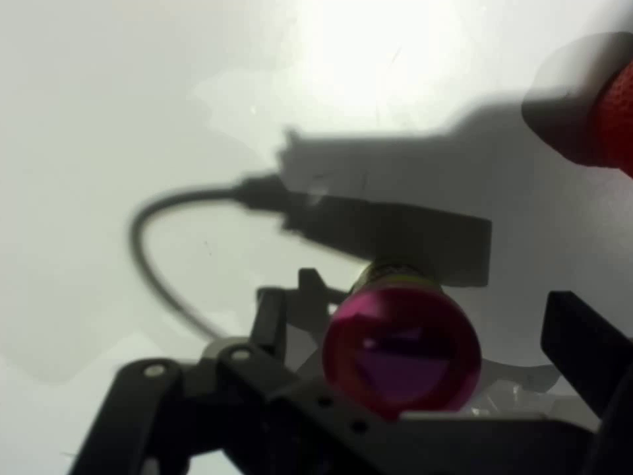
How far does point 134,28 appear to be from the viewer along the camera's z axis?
19.5cm

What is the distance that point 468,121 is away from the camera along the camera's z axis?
184 mm

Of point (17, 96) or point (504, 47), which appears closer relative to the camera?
point (504, 47)

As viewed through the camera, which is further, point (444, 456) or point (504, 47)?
point (504, 47)

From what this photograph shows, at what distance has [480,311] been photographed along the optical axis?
0.20m

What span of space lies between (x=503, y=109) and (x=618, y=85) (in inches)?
1.50

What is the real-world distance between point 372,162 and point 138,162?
0.10 m

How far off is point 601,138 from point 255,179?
0.13 meters

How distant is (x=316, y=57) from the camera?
0.614ft

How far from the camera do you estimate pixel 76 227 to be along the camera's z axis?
22.3 centimetres

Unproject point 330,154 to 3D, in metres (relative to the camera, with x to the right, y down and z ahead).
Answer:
(0.006, -0.034, 0.196)

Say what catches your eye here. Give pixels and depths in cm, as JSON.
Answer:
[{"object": "pink-lidded tub", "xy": [402, 355], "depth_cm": 15.4}]

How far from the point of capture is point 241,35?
18.9 centimetres

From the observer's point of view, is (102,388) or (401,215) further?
(102,388)

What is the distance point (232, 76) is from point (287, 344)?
118mm

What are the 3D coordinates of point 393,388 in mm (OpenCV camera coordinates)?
(25, 49, 157)

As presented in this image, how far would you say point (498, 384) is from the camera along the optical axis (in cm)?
21.0

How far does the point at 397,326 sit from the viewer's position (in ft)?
0.50
